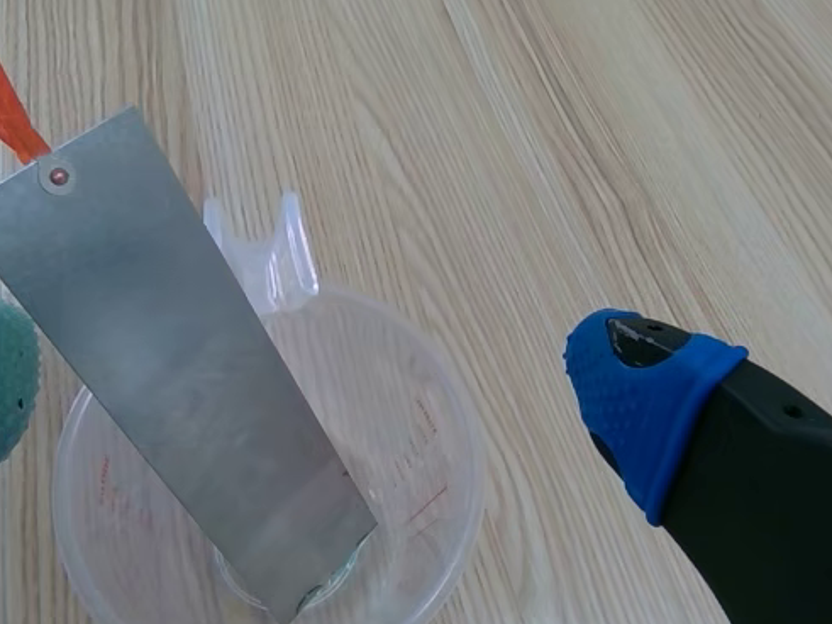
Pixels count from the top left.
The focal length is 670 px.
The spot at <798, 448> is 177mm above the table.
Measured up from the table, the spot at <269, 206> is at 0mm.
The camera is 240mm above the table.
